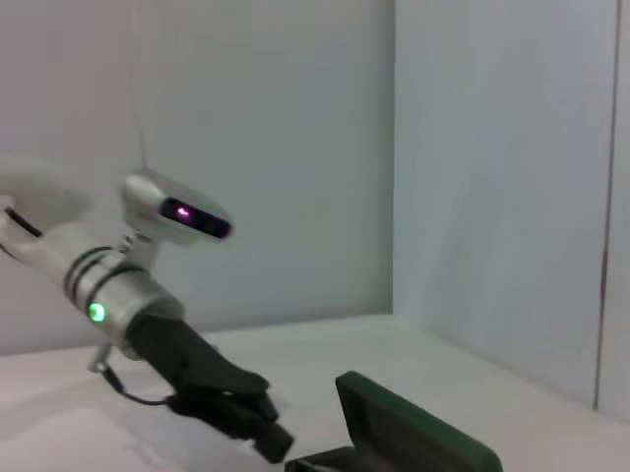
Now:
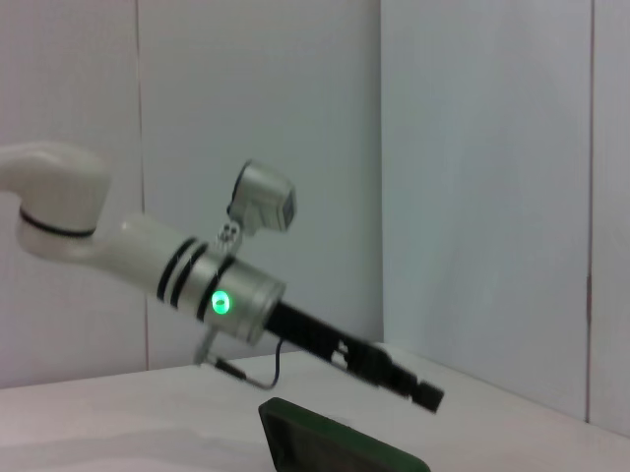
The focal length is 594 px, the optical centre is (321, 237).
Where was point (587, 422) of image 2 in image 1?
[594, 406]
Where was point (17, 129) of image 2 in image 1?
[9, 90]
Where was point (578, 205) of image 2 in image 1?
[597, 177]
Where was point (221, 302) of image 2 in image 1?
moved
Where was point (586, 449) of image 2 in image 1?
[592, 436]
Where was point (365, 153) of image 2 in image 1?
[376, 115]
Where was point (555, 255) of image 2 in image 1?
[570, 230]
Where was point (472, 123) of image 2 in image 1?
[487, 85]
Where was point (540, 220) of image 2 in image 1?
[556, 192]
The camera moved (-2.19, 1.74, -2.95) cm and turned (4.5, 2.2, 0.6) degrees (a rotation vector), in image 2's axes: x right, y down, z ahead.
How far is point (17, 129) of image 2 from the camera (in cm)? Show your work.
Same point in image 1: (9, 90)
Lens distortion: small
With the camera's turn undone = (9, 90) rotated by (-4.5, -2.2, -0.6) degrees = (-17, 139)
Disparity in x = -17 - 17 = -34 px
Pixels from centre = -17 - 321 = -338 px
Depth = (focal length · move right - pixels from centre · move ahead) / disparity = (594 · (-2.19) - (-338) · (-2.95)) / (-34) = (-1300.86 - 997.1) / (-34) = -2297.96 / (-34) = 67.6 cm
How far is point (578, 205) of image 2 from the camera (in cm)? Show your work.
Same point in image 1: (597, 177)
Lens distortion: small
With the camera's turn undone = (597, 177) rotated by (-4.5, -2.2, -0.6) degrees = (568, 222)
Disparity in y = 222 - 205 = 17 px
Pixels from centre = 222 - 237 = -15 px
Depth = (focal length · move down - pixels from centre · move ahead) / disparity = (594 · 1.74 - (-15) · (-2.95)) / 17 = (1033.56 - 44.25) / 17 = 989.31 / 17 = 58.2 cm
